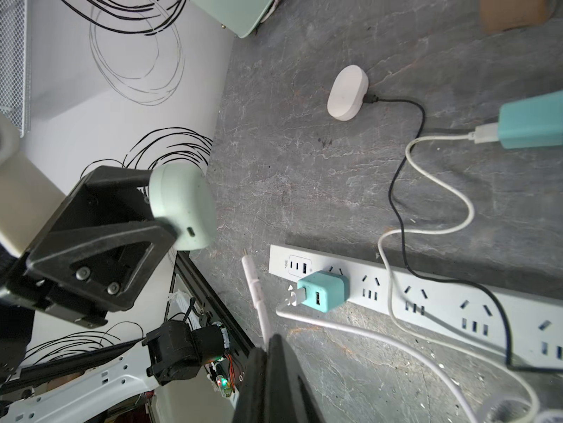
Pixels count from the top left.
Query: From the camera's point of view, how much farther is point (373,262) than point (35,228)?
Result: 0.133 metres
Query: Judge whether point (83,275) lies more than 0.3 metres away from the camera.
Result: no
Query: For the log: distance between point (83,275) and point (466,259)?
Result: 0.306 metres
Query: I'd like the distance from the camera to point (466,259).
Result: 0.232 metres
